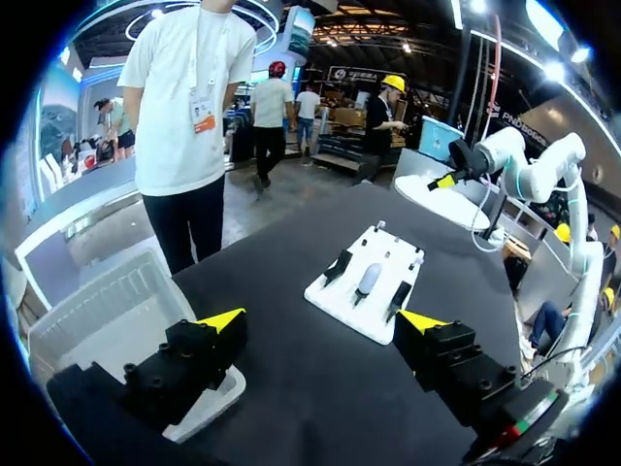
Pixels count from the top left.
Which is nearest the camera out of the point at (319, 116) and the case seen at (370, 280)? The case seen at (370, 280).
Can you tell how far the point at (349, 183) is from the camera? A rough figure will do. 290 cm.
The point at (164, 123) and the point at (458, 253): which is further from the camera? The point at (458, 253).
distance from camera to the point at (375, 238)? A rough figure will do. 48 cm.
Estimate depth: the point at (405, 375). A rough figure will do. 21 cm.
